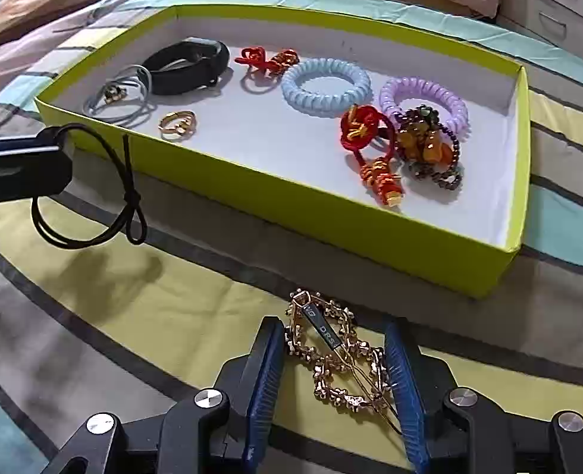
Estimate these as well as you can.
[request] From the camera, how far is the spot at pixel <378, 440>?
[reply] 10.4 centimetres
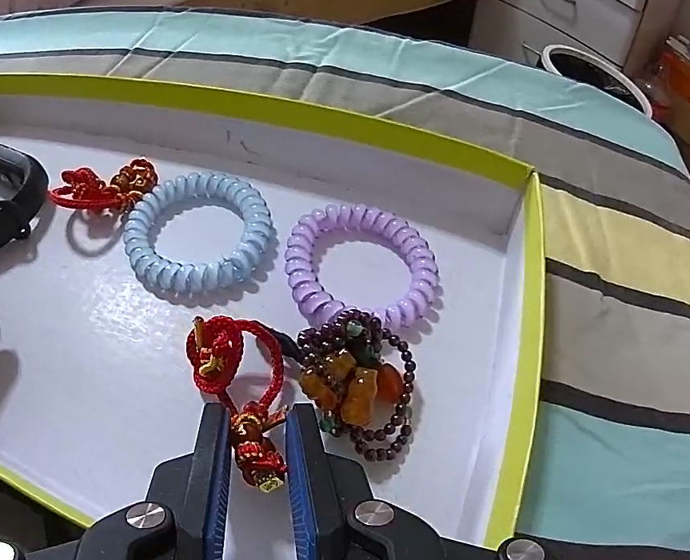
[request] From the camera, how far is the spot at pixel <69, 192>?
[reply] 16.5 centimetres
